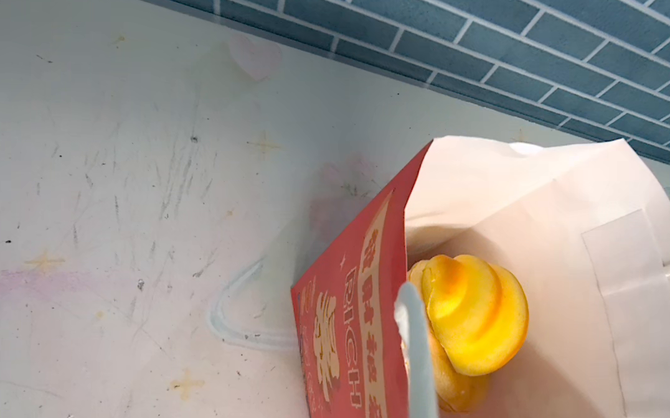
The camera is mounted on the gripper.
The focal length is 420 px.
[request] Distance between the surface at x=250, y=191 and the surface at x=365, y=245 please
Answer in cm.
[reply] A string stretched from the surface at x=250, y=191 to the surface at x=365, y=245 would measure 26.3 cm.
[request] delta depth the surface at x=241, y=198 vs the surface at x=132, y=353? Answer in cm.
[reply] The distance from the camera to the surface at x=241, y=198 minus the distance to the surface at x=132, y=353 comes out to 6.5 cm.
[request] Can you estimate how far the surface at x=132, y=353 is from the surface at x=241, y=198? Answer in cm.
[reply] As the crow flies, the surface at x=241, y=198 to the surface at x=132, y=353 is 15.1 cm.
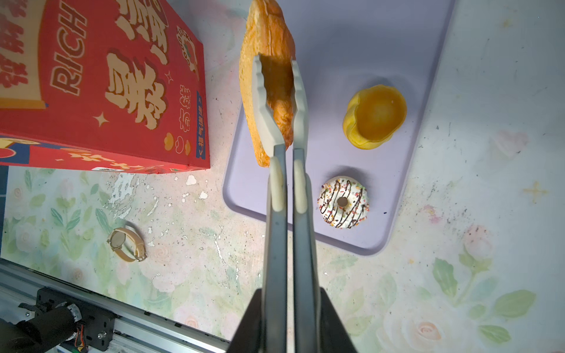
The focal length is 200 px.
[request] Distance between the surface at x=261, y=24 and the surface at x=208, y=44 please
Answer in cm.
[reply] A string stretched from the surface at x=261, y=24 to the surface at x=208, y=44 would measure 28.1 cm.
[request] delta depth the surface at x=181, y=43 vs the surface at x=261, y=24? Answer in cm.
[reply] The distance from the camera to the surface at x=181, y=43 minus the distance to the surface at x=261, y=24 comes out to 14.7 cm.
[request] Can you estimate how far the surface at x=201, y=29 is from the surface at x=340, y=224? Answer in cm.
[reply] As the crow flies, the surface at x=340, y=224 to the surface at x=201, y=29 is 39.0 cm.
